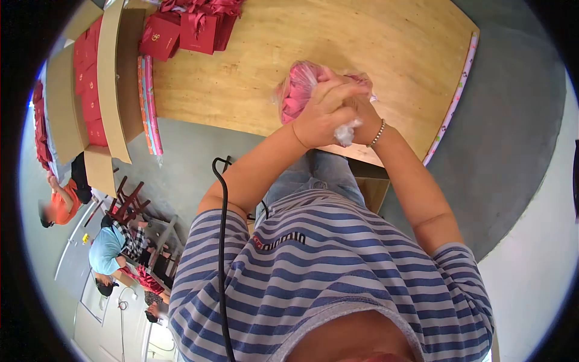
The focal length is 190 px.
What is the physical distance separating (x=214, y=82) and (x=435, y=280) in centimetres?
76.2

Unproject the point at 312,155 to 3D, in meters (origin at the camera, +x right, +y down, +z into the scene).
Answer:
(0.023, -0.104, 0.749)

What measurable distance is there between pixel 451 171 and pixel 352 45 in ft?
2.163

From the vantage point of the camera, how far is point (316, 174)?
712 millimetres

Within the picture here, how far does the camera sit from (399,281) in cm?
15.8

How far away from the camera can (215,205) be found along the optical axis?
0.964 feet

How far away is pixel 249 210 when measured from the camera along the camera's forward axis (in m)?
0.320

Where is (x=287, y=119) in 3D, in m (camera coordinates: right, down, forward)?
(-0.038, -0.126, 0.363)

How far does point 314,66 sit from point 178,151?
142.4cm

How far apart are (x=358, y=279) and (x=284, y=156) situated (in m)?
0.218

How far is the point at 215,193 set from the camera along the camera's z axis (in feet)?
0.963

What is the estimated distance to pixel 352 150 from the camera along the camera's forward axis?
0.722 meters

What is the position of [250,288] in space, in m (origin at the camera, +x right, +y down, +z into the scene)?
(-0.052, 0.100, 0.146)

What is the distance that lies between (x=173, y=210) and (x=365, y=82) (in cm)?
211.7

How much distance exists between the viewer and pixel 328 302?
0.440 feet

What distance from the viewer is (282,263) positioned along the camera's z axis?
0.172 meters

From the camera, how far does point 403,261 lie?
0.183 meters
